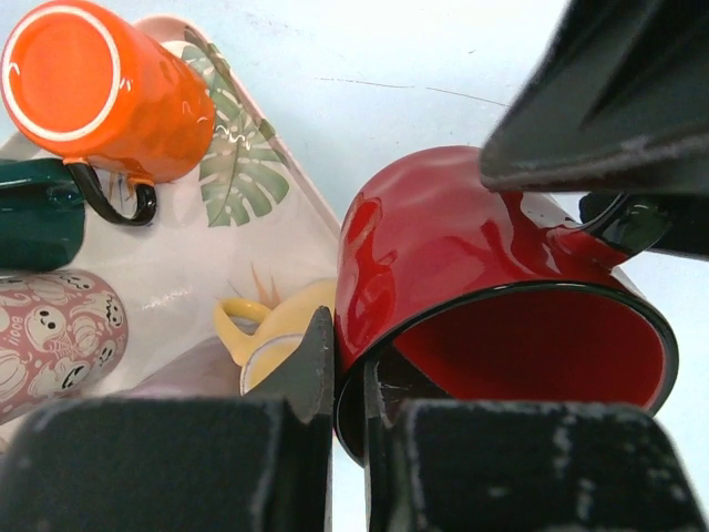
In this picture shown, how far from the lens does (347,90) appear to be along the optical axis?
290 millimetres

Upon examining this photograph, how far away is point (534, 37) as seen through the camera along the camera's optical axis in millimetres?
270

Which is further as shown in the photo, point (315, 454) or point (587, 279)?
point (587, 279)

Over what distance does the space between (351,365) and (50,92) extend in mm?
237

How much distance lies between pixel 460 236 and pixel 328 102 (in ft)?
0.72

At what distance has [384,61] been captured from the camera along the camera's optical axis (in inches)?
11.22

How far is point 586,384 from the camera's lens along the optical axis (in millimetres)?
137

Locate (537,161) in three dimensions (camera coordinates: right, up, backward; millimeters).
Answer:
(35, 21, -85)

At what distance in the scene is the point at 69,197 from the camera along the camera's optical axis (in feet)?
0.99

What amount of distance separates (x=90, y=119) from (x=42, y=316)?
0.12m

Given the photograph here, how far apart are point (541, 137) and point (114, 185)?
0.32m

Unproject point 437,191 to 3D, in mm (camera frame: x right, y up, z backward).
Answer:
(22, 22, -123)

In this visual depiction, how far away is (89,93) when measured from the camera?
0.22 m

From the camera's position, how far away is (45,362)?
0.832 ft

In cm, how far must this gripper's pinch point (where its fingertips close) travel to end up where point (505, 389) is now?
6.1

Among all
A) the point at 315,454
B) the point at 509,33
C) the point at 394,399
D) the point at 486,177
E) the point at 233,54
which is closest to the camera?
the point at 315,454

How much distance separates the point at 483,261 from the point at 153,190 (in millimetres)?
270

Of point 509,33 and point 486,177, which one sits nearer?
point 486,177

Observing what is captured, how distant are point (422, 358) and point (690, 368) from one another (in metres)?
0.22

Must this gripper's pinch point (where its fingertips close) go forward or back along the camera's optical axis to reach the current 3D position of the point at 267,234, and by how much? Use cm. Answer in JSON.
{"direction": "forward", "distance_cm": 15.5}

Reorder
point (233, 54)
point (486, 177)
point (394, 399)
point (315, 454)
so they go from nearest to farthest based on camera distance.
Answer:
point (315, 454), point (394, 399), point (486, 177), point (233, 54)

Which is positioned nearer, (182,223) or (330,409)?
(330,409)

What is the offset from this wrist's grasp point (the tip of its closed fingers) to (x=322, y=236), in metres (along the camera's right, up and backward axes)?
(-0.023, 0.040, -0.149)

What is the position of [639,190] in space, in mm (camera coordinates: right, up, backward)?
(49, 14, -75)

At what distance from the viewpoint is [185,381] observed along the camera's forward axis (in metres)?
0.24

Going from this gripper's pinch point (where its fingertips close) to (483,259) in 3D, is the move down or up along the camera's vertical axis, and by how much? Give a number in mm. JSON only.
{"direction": "up", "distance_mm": 20}

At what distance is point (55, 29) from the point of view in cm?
22.4
